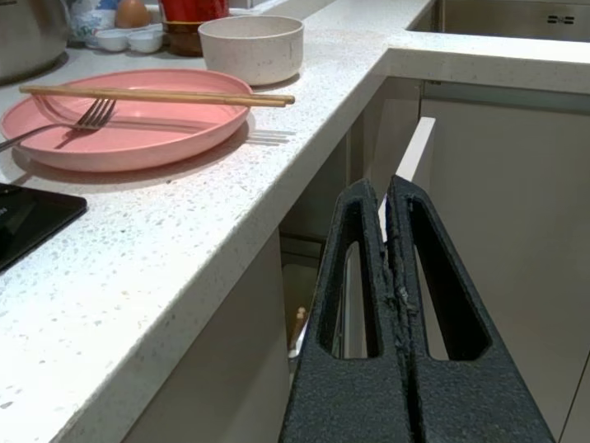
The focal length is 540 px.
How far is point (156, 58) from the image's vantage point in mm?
700

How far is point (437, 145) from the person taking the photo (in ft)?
2.53

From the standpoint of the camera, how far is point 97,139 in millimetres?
459

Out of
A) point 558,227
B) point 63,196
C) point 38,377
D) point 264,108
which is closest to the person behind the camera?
point 38,377

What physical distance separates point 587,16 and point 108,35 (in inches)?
35.60

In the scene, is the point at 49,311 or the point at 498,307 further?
the point at 498,307

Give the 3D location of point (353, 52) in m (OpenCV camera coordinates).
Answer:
(0.077, -0.223, 0.701)

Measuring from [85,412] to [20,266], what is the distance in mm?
122

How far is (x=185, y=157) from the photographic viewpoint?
0.43m

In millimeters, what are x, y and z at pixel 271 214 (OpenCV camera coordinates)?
(-17, -5, 398)

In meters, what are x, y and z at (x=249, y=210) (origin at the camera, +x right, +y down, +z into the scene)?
(-0.030, -0.007, 0.363)

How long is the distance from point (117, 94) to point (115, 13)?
1.129 feet

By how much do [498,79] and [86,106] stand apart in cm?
49.7

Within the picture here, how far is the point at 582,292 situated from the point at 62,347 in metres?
0.80

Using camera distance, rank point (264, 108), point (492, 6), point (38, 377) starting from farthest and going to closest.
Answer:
point (492, 6)
point (264, 108)
point (38, 377)

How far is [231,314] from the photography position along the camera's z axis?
0.42 m

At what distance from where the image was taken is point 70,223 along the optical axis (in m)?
0.35

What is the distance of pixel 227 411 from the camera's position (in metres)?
0.44

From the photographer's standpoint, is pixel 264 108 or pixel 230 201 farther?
pixel 264 108

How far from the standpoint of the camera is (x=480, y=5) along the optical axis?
109.9cm

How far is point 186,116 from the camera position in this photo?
0.49 m

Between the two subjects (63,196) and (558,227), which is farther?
(558,227)

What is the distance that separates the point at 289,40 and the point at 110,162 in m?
0.26
